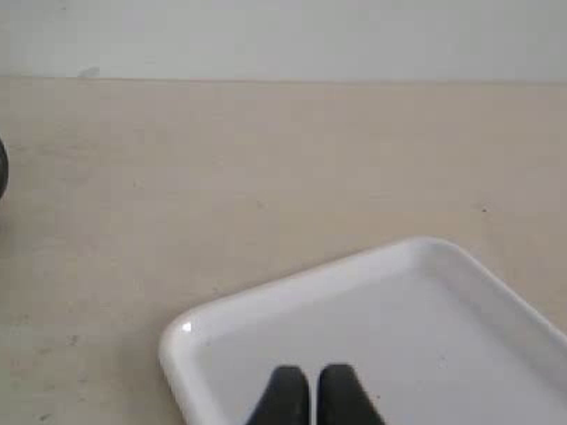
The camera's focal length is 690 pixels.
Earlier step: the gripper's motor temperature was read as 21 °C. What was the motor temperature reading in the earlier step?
The motor temperature was read as 21 °C.
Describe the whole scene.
A shallow white tray with nothing in it rests on a light tan surface, with a pale wall or backdrop behind. Two dark gripper fingers show at the bottom edge, and part of a dark object is just visible at the left edge.
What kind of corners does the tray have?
Its corners are rounded.
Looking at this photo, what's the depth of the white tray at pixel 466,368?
35.8cm
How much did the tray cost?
Can't tell from the photo.
